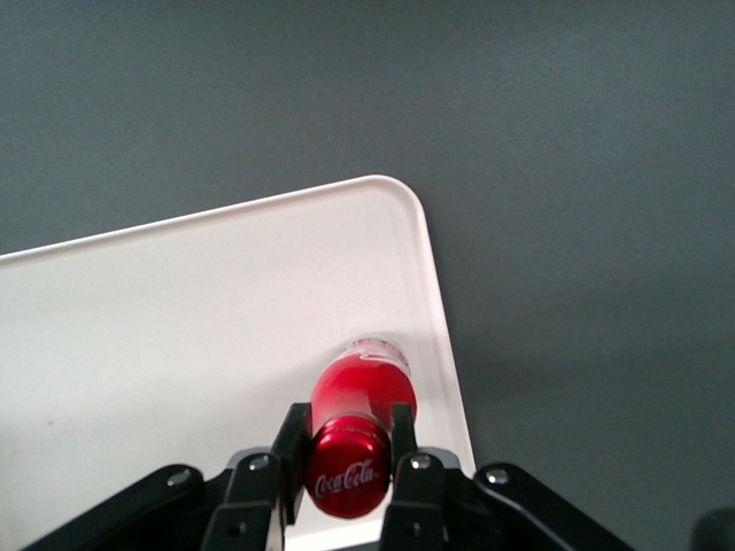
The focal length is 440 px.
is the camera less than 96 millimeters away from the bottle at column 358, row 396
Nope.
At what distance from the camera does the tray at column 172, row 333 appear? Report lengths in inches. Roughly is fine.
13 inches.
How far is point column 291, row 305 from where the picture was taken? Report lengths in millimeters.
318 millimeters.
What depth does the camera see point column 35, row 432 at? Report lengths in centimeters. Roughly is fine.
32 centimeters.
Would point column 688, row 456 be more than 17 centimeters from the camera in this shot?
Yep.
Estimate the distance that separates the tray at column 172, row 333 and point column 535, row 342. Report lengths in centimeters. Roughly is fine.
26 centimeters.
